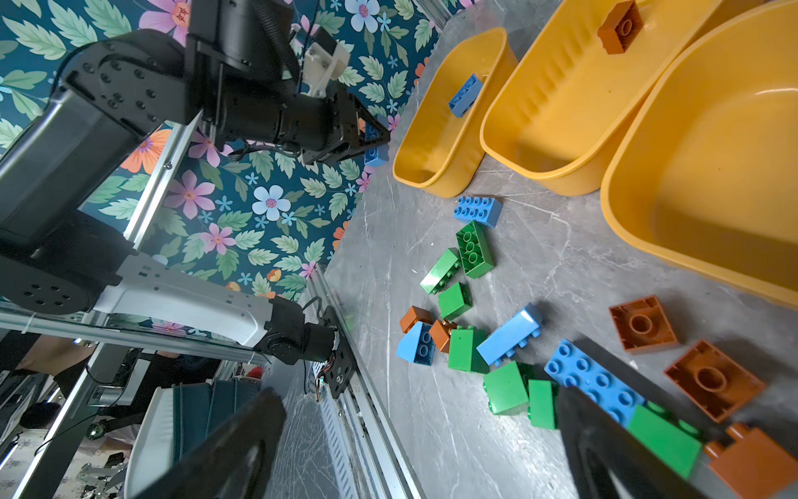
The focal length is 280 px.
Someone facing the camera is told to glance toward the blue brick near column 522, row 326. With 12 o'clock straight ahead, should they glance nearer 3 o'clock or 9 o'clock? 9 o'clock
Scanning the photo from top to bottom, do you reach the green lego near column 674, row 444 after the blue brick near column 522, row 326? yes
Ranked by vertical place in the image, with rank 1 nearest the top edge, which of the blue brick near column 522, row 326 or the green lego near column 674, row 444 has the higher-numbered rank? the green lego
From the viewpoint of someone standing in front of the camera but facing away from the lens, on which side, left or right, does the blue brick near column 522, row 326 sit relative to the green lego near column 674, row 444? left
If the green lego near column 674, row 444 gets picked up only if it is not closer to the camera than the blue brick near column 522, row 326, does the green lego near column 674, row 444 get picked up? no
